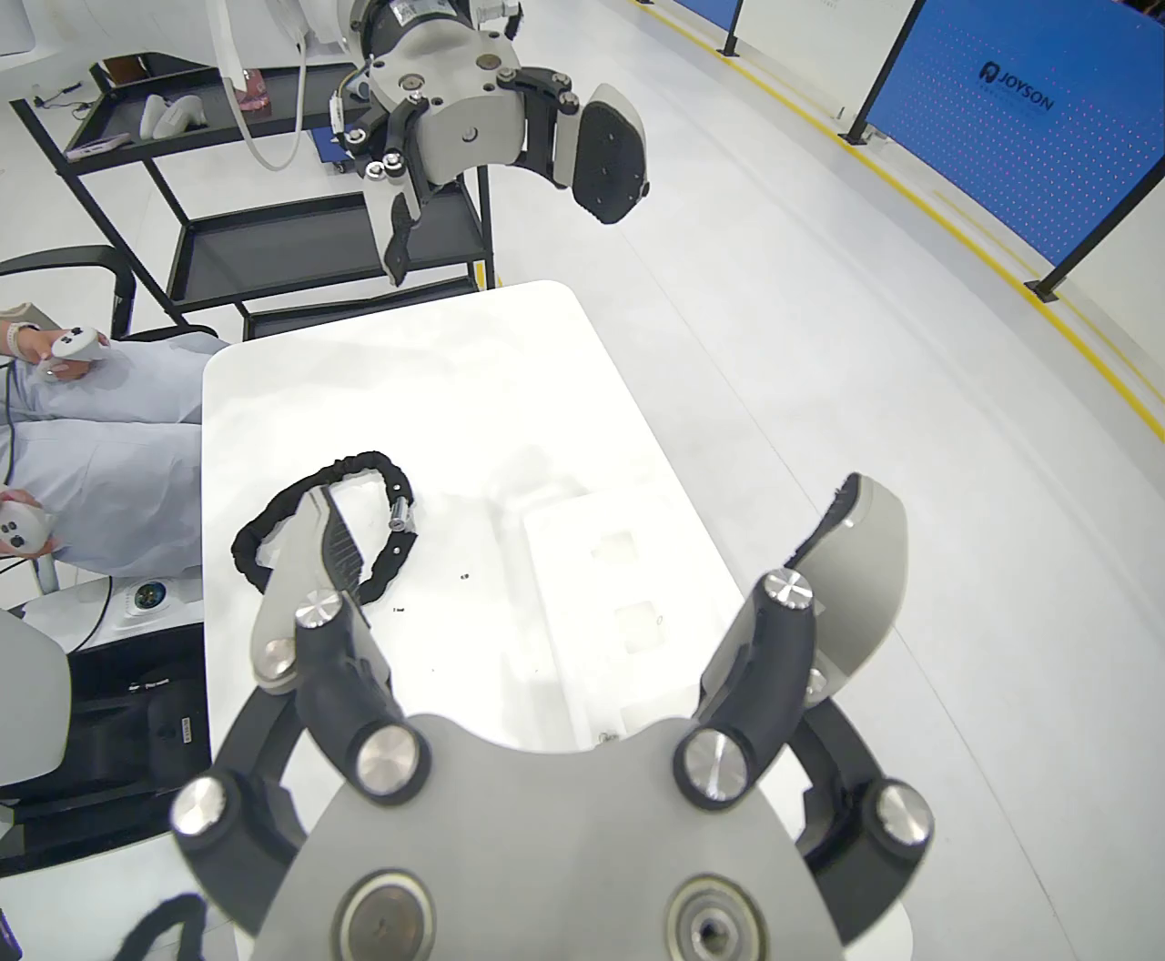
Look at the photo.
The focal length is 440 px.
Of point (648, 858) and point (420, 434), point (648, 858) is higher.
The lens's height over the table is 53 cm.
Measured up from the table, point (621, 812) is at 46 cm.
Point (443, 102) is 43 cm above the table.
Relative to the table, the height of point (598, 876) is 47 cm.
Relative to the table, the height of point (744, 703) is 46 cm.
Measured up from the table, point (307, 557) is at 43 cm.
